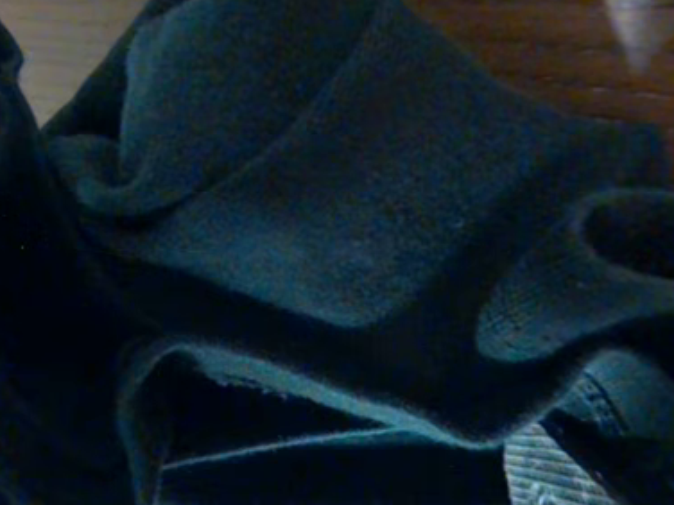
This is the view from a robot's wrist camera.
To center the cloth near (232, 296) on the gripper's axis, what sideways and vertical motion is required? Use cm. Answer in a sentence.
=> Shift it 0.9 cm to the left and 3.0 cm up.
